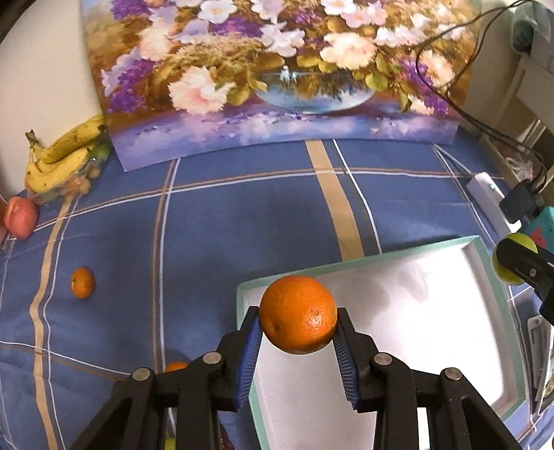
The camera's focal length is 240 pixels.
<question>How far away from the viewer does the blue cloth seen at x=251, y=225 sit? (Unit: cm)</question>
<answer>Around 25.9 centimetres</answer>
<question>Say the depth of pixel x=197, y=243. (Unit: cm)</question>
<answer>Around 25.0 centimetres</answer>
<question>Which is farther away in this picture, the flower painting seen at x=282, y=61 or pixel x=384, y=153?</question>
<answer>Pixel x=384, y=153</answer>
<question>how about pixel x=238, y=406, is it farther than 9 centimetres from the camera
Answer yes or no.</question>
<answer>No</answer>
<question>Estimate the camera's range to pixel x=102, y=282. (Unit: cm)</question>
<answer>Around 22.6 centimetres</answer>
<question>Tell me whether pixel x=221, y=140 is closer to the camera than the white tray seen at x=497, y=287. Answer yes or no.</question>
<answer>No</answer>
